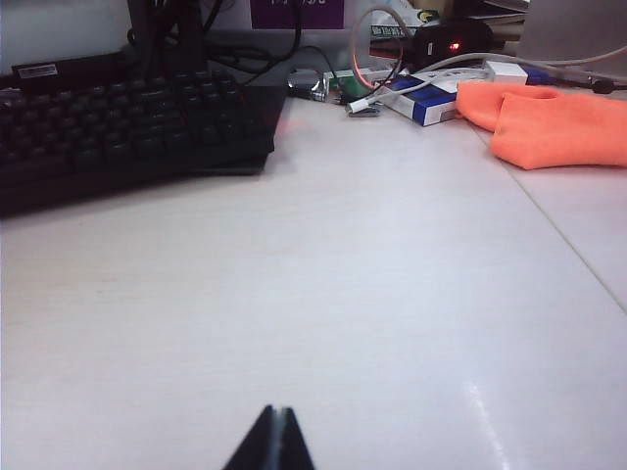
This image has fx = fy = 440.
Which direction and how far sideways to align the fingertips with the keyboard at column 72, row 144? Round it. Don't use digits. Twenty centimetres left
